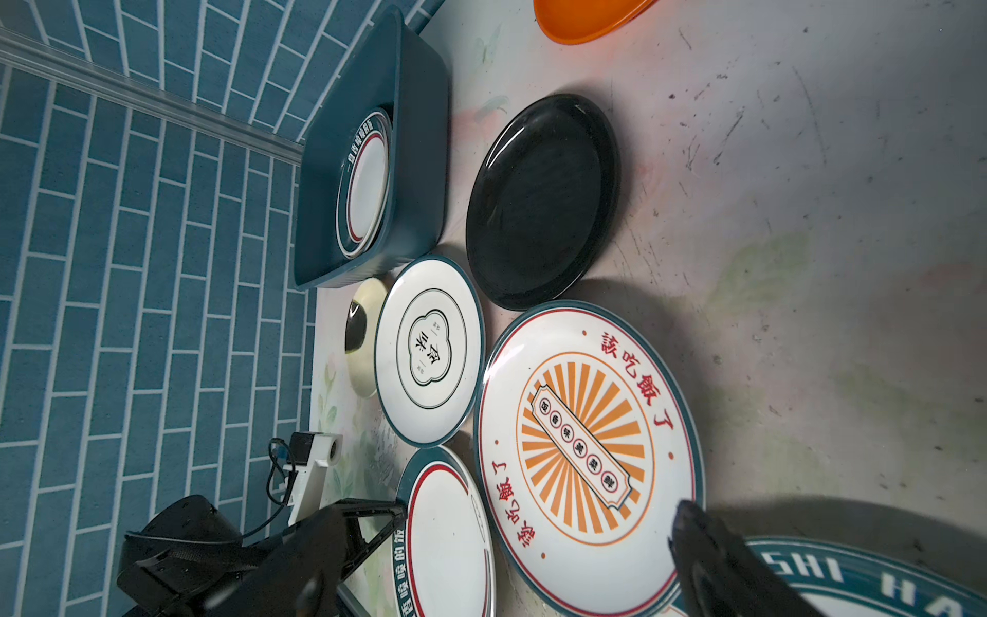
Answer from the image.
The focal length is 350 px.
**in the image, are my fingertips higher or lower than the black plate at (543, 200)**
Lower.

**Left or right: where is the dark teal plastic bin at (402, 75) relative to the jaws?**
Left.

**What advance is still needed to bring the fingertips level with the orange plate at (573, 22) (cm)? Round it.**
26 centimetres.

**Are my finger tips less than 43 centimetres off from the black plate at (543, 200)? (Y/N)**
Y.

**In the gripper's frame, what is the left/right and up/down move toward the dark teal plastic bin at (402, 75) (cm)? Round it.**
Left by 9 centimetres, then up by 14 centimetres.

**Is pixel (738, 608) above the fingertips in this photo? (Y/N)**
N.

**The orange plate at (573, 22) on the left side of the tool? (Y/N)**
N.

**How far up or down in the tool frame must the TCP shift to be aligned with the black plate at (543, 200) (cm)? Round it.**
Up by 4 centimetres.

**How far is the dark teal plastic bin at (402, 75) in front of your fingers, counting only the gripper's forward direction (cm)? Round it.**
33 centimetres.

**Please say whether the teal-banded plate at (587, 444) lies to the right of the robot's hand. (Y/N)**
Y.

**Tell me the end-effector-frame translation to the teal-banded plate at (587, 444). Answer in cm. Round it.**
Right by 6 centimetres, then down by 8 centimetres, then forward by 11 centimetres.

